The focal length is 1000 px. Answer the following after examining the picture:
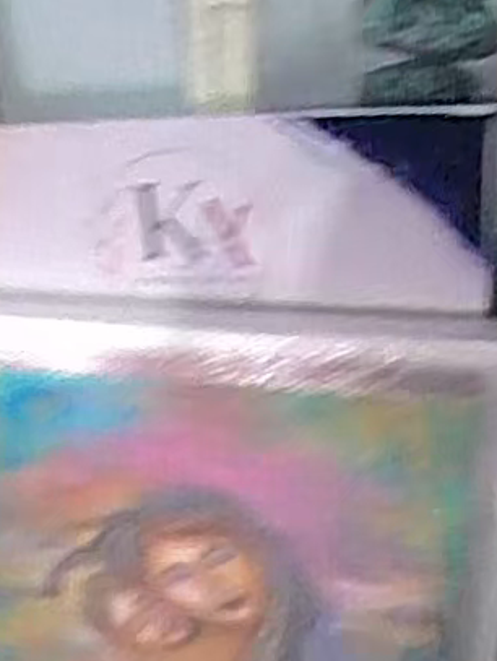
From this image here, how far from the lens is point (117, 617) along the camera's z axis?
1.23 metres

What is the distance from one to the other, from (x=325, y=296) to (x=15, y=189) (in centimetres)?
33.4

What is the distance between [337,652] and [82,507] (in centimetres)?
35.8

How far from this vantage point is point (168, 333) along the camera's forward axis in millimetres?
1031

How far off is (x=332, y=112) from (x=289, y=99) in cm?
4.1

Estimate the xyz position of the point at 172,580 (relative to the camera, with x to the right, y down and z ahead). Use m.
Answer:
(-0.092, 0.304, 1.191)

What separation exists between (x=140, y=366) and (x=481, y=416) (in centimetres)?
35.5

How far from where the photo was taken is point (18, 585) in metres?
1.22

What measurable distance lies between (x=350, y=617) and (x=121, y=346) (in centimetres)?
43.2

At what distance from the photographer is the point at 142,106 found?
1079 millimetres

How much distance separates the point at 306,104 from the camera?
0.93 metres

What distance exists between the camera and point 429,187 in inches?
37.25

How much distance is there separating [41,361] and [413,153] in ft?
1.44

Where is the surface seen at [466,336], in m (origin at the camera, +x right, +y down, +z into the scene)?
(0.215, 0.008, 1.000)

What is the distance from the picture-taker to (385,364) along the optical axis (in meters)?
1.01

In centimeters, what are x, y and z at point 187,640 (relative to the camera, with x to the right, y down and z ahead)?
(-7.7, 39.4, 123.7)

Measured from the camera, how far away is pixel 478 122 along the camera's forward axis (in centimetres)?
90.7

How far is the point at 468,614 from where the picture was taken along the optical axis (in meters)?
1.13
